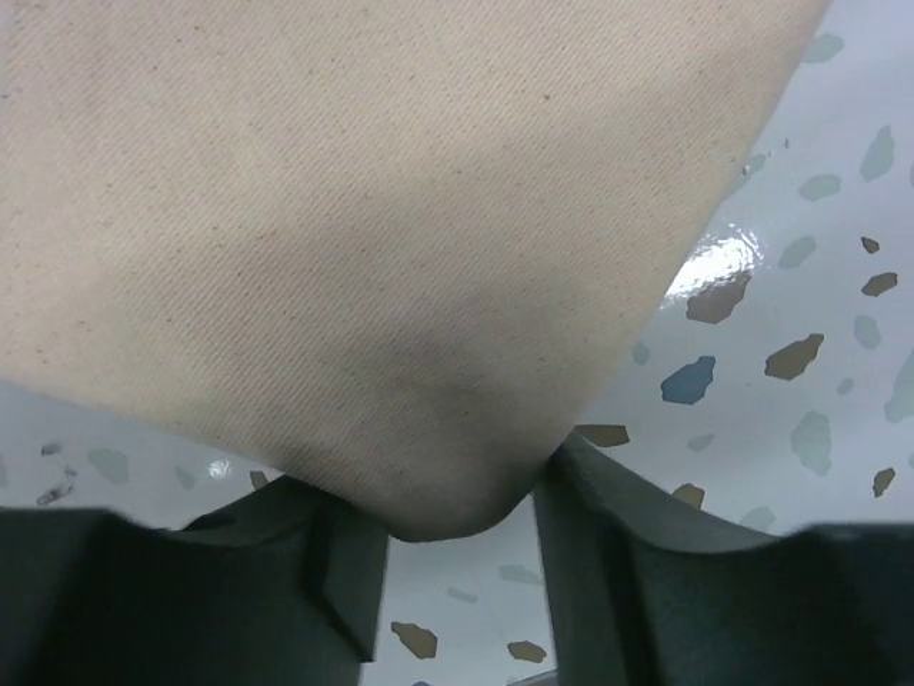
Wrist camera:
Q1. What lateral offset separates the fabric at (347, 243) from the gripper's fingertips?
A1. Left 0.7 inches.

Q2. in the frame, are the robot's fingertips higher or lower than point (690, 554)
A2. Higher.

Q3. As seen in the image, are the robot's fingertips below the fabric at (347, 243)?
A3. Yes.

